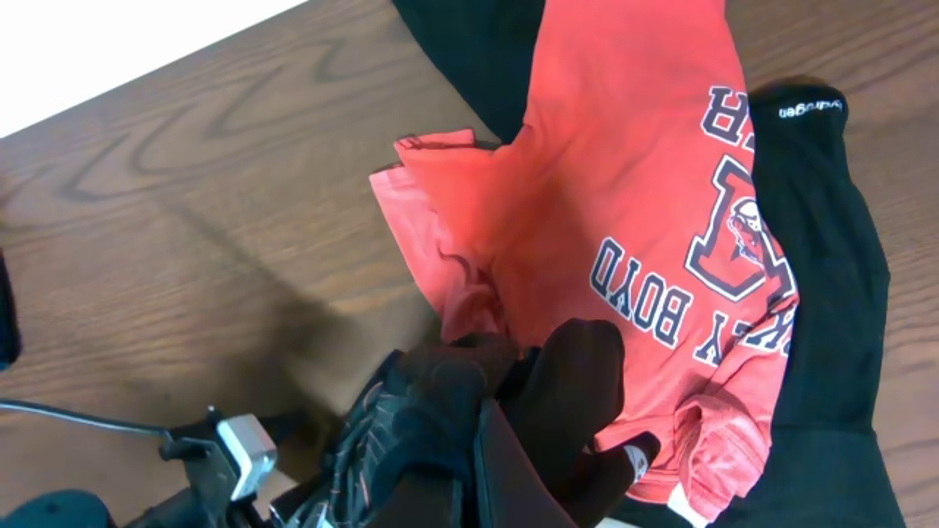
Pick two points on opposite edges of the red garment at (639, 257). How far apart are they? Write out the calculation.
Real span ≈ 28.2 cm
Opposite edges: (436, 308), (764, 226)
Span in the image = √((764 - 436)² + (308 - 226)²) = 338 px
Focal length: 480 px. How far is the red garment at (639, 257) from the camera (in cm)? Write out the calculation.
Depth = focal length · real span / span in the image = 480 · 28.2 / 338 = 40.0 cm
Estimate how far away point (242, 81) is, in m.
0.518
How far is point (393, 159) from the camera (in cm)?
47.1
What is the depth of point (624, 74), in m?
0.410
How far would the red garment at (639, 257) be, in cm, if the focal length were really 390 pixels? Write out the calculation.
Depth = focal length · real span / span in the image = 390 · 28.2 / 338 = 32.5 cm
